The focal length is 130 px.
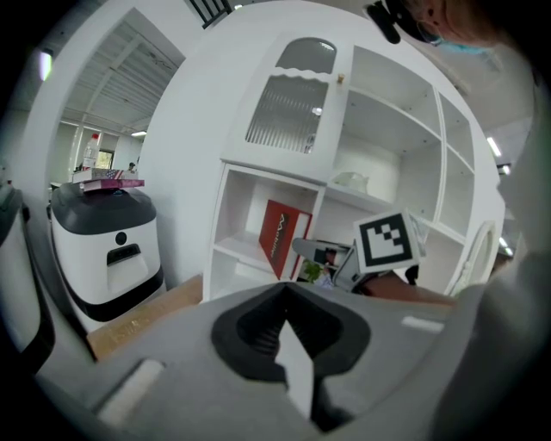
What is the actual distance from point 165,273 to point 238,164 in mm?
998

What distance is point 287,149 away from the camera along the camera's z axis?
0.302 metres

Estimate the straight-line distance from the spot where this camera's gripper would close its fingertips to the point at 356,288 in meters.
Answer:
0.103

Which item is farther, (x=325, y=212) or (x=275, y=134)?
(x=325, y=212)

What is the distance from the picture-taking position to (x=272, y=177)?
33.2cm

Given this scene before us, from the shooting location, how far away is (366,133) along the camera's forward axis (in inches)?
17.01

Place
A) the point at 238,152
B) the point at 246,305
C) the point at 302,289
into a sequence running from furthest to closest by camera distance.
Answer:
the point at 238,152 > the point at 302,289 > the point at 246,305

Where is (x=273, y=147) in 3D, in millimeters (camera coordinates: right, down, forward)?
(-15, -182, 305)

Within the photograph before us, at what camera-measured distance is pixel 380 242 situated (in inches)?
4.85

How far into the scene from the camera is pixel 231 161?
1.071 ft

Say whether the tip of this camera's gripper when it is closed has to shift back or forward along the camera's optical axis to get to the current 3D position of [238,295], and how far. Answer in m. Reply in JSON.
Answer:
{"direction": "back", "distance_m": 0.029}

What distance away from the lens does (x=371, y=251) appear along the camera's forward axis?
128 mm

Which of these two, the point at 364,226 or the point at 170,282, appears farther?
the point at 170,282

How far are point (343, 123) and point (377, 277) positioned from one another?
0.578 metres

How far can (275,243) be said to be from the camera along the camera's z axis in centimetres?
34.4

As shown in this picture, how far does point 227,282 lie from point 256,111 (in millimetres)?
670

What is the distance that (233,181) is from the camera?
1.276ft

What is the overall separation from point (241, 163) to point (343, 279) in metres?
0.343

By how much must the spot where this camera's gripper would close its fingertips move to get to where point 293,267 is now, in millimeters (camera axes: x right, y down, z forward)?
(25, 61, 186)

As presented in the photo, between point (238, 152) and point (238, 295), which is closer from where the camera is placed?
point (238, 295)

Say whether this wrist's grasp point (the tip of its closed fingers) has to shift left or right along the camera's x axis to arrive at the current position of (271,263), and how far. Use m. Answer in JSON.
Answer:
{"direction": "left", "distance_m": 0.028}

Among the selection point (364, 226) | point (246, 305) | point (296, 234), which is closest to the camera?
point (246, 305)

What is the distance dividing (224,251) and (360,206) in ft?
1.710

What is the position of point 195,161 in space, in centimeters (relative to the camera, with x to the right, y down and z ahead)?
(-46.0, -31.7, 60.4)

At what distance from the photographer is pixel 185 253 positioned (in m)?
0.680

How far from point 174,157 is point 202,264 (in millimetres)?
677

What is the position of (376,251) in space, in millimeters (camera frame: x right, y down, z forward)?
(109, 36, 123)
